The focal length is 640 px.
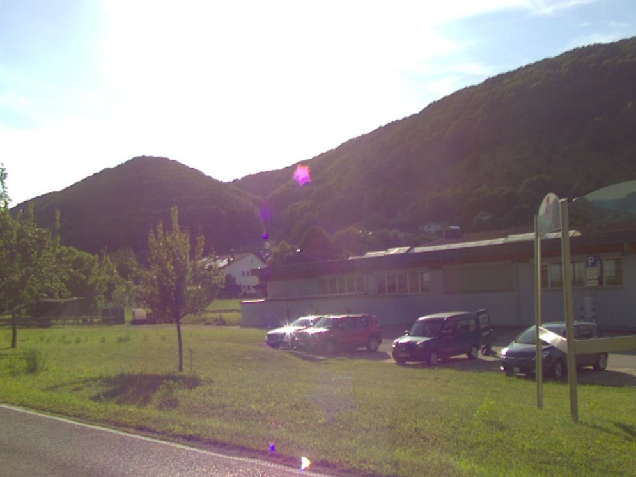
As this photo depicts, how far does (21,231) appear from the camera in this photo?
24.1 m

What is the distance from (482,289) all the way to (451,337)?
16.3 meters

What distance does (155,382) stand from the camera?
13258 millimetres

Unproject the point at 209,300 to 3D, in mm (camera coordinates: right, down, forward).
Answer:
(-3098, 1714, 17969)

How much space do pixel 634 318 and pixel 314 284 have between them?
23.8 meters

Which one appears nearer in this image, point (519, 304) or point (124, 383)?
point (124, 383)

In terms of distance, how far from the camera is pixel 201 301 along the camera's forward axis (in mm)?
17196

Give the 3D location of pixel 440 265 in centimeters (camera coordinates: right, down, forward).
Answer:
(781, 171, 4192)

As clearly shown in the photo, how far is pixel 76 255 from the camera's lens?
3045 inches

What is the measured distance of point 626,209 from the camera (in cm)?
959

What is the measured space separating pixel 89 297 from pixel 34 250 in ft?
176

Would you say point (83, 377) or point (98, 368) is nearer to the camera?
point (83, 377)

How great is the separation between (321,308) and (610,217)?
3831 cm

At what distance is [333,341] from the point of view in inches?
1091

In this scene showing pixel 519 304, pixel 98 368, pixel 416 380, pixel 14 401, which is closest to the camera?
pixel 14 401

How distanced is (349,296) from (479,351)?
22241 millimetres

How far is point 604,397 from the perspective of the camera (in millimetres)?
15274

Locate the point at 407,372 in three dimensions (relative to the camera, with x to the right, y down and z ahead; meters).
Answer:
(2.92, 4.33, 21.16)

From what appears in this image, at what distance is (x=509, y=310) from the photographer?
38.2 metres

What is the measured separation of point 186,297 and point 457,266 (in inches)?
1062

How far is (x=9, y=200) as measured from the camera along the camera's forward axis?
25.0m

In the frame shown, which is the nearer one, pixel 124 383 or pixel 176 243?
pixel 124 383

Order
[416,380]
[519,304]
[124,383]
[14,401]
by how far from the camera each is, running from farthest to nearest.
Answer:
1. [519,304]
2. [416,380]
3. [124,383]
4. [14,401]
